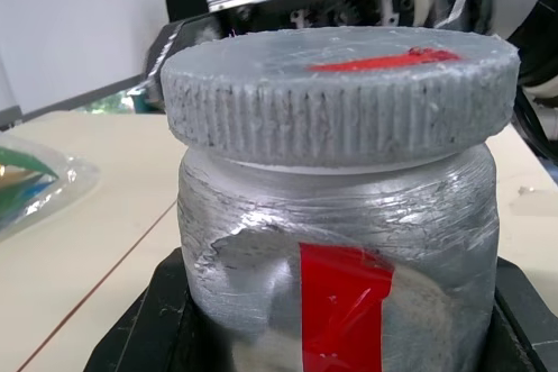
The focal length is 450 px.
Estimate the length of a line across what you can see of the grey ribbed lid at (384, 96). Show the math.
True size ≈ 4.7 cm
Edges: (164, 96), (513, 96)
Size in the image = 513 − 164 = 349 px
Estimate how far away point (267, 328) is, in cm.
6.3
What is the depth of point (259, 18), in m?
0.148
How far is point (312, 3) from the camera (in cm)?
14.5
